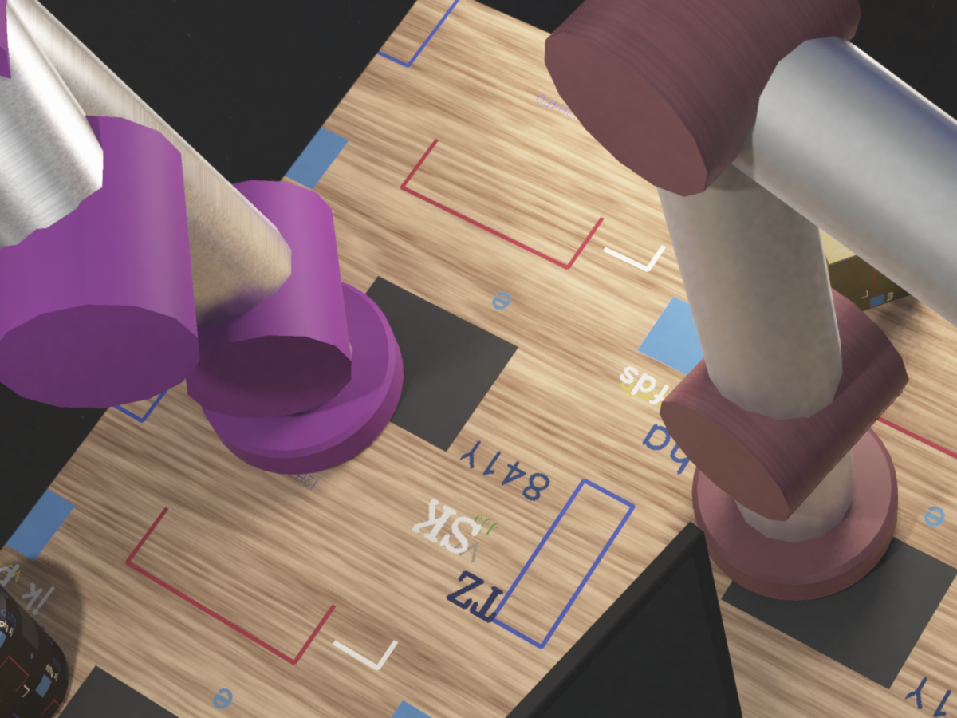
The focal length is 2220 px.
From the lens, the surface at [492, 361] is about 1.56 metres away.
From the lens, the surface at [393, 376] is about 1.53 metres away.
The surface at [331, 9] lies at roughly 2.85 metres from the camera.
